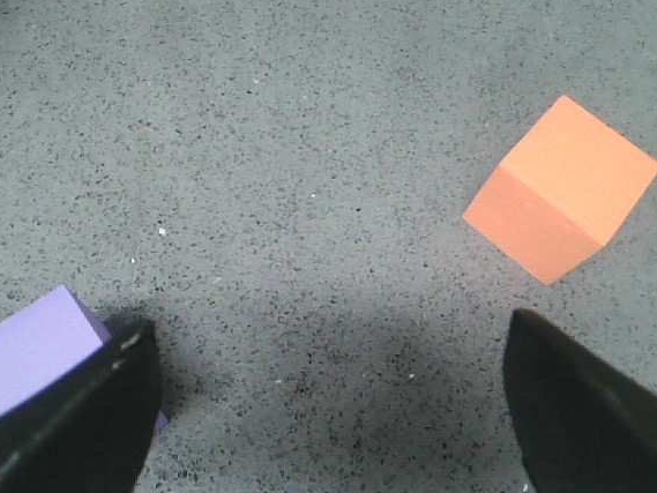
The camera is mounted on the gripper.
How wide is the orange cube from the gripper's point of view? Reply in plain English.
Something like 5.9 cm.

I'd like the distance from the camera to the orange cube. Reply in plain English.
27.0 cm from the camera.

